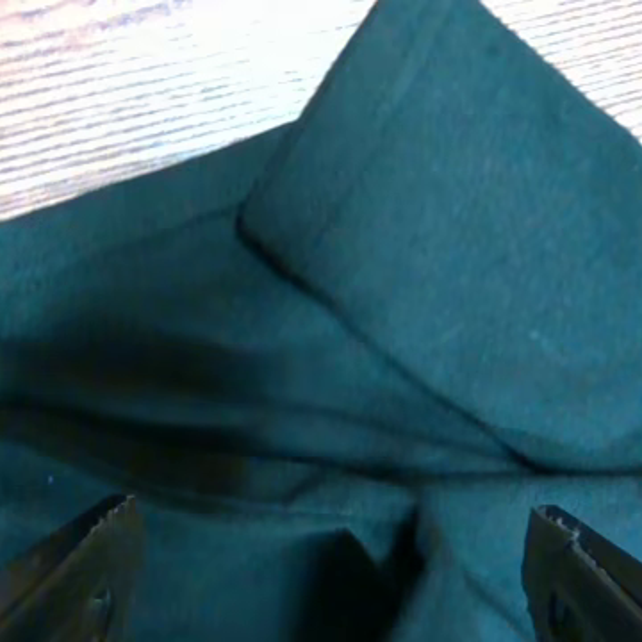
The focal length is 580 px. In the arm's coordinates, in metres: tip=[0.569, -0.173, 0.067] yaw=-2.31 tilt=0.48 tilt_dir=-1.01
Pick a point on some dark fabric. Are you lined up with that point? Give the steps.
Dark fabric: pixel (409, 323)
Going straight down, the gripper lands at: (301, 445)
Gap right in the image ~ 0.030 m
Gap up in the image ~ 0.034 m
Image right, in the arm's axes = (cos(yaw), sin(yaw)) = (cos(-2.31), sin(-2.31)) = (-0.674, -0.739)
Image up, in the arm's axes = (-sin(yaw), cos(yaw)) = (0.739, -0.674)
Move = gap right * image right + gap up * image up = 0.030 * (-0.674, -0.739) + 0.034 * (0.739, -0.674) = (0.005, -0.045) m
New position = tip + move = (0.569, -0.173) + (0.005, -0.045) = (0.574, -0.218) m
Length of the move = sqrt(0.005**2 + (-0.045)**2) = 0.045 m
Lined up (within 0.02 m)? 0.045 >= 0.02, so no
